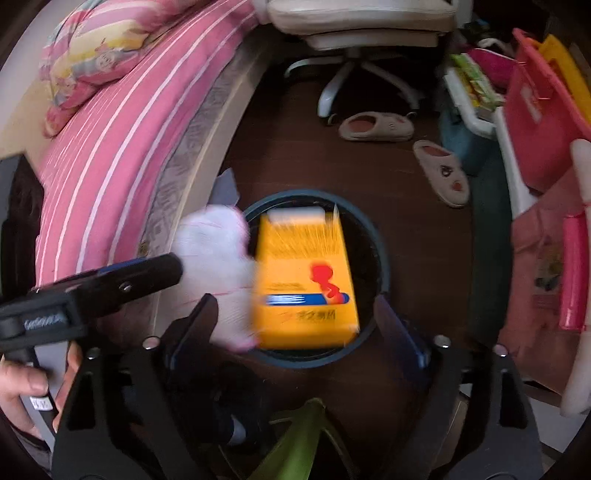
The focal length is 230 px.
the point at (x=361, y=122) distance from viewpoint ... 686 millimetres
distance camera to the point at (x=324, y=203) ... 355 millimetres
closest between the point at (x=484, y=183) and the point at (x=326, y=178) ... the point at (x=484, y=183)
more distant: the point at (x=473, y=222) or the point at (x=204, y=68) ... the point at (x=473, y=222)
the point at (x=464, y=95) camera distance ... 391 millimetres
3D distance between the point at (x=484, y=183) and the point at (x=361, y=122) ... 449 millimetres
